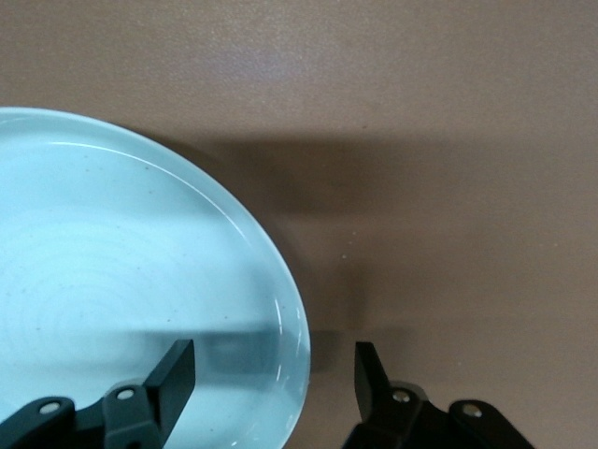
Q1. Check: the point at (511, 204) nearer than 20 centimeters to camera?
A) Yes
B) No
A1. A

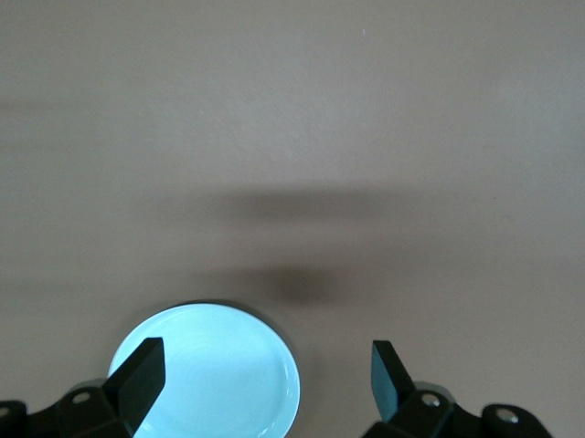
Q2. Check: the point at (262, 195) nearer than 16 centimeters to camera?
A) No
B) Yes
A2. A

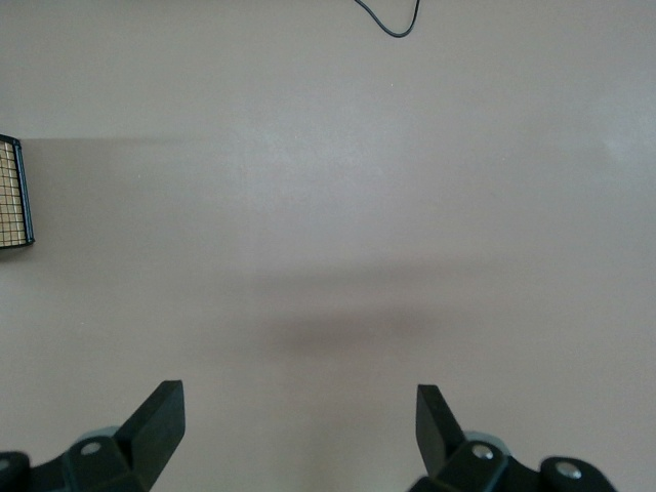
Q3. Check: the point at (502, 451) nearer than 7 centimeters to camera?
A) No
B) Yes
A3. A

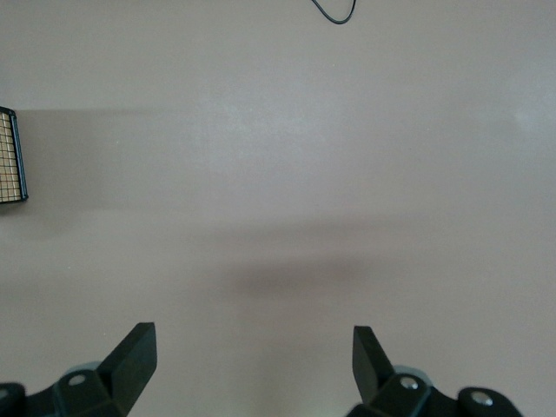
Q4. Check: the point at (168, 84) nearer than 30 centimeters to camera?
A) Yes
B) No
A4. B

